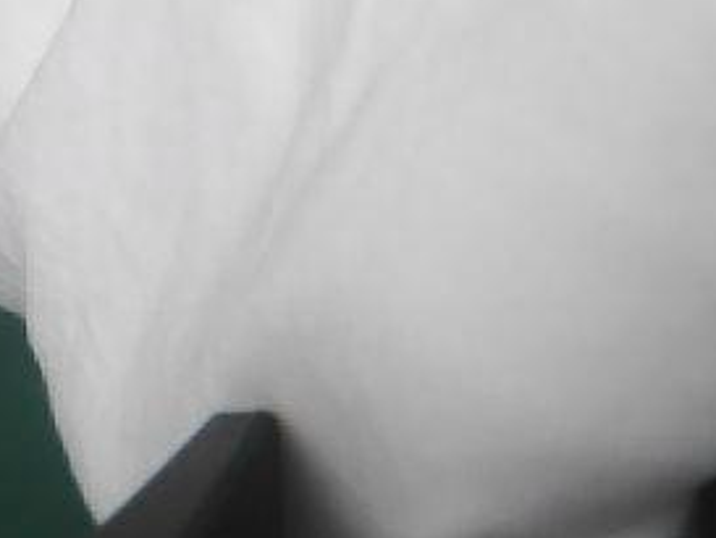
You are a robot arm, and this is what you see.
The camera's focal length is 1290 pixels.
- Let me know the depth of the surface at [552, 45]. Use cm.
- 11.1 cm.
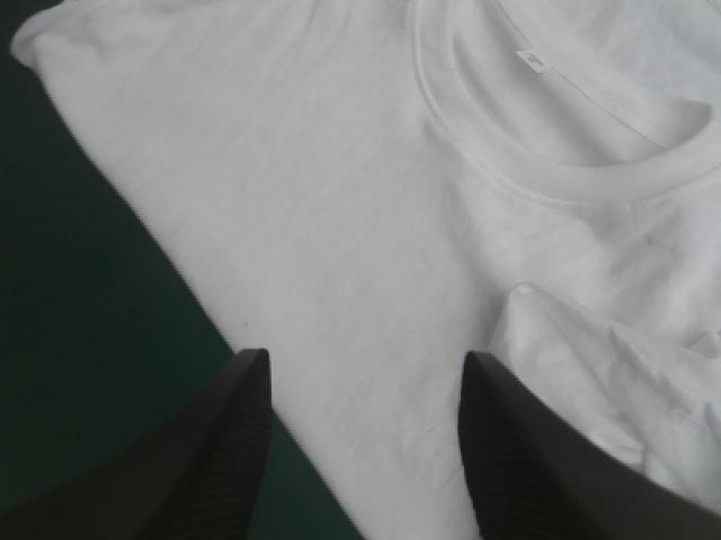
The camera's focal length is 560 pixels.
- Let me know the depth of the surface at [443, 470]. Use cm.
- 28.1 cm.
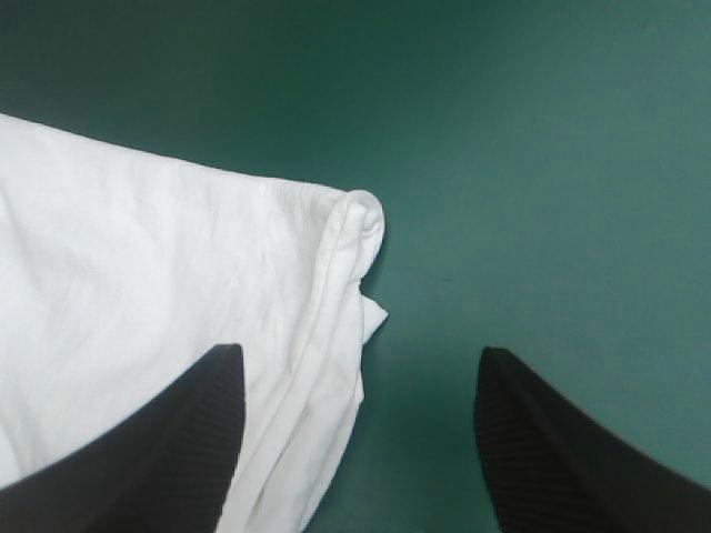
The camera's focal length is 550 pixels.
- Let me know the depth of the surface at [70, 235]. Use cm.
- 26.7 cm.
